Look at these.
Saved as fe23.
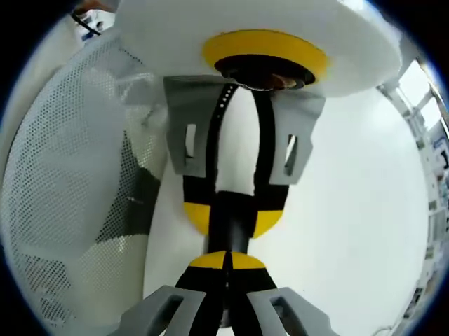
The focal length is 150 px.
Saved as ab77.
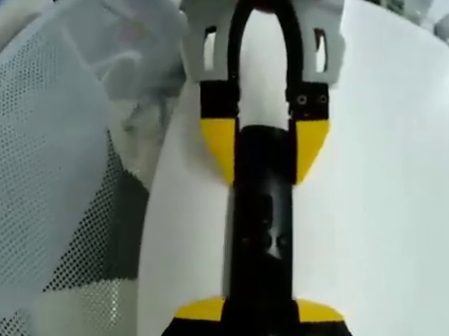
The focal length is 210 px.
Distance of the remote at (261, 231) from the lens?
4.8 inches

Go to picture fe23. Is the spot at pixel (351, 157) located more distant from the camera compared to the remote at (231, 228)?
yes

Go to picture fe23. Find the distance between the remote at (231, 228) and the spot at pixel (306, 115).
4.3 inches

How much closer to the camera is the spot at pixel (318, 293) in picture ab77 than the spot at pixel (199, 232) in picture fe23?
1.3 inches

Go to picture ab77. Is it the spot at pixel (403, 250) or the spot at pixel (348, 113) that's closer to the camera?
the spot at pixel (403, 250)

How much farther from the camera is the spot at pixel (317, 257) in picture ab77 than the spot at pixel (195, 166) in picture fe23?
1.0 inches

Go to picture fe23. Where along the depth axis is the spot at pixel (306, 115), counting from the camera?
2.8 inches

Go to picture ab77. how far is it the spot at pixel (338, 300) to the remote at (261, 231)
2.9 inches

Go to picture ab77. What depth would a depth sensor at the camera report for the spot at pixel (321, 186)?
5.7 inches

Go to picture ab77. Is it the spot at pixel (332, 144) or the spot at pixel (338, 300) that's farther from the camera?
the spot at pixel (332, 144)

